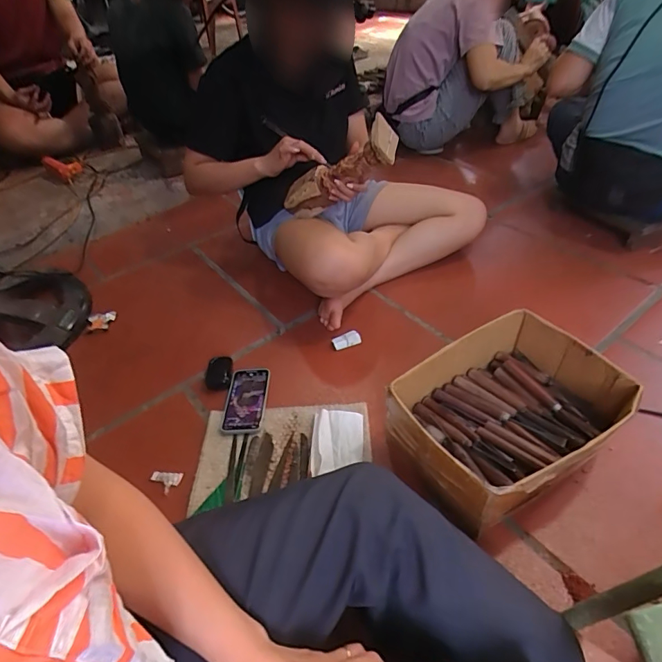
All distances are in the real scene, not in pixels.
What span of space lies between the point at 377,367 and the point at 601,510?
1.461ft

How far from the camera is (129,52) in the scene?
1209 millimetres

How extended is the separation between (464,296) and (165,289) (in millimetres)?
764

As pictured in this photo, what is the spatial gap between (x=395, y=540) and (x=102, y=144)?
1.73m

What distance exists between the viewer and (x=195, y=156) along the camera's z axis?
99.9 cm

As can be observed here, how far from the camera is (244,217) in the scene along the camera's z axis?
1.25 m

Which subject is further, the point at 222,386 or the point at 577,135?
the point at 577,135

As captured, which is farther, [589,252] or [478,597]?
[589,252]

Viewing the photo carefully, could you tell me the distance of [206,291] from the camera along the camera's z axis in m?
1.10

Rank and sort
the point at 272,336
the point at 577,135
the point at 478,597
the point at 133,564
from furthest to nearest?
the point at 577,135, the point at 272,336, the point at 478,597, the point at 133,564

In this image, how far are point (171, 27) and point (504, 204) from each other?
3.336 feet

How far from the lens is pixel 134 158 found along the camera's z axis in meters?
1.55

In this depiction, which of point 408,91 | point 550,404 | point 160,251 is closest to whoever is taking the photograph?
point 550,404

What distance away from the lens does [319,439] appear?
0.76 meters

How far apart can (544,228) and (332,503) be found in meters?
1.07

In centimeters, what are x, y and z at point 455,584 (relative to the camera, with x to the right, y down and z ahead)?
(12.8, 26.1, 44.1)

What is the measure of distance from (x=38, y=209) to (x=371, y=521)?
1328 millimetres

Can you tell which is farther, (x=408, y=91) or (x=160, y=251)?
(x=408, y=91)

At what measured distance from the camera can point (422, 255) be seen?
3.563ft

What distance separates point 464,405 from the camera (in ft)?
2.40

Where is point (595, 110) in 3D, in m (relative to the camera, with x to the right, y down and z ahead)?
(0.618, -0.514, 0.999)

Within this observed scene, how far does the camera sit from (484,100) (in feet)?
4.75

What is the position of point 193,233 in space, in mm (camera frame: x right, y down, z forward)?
(-441, -314, 1374)
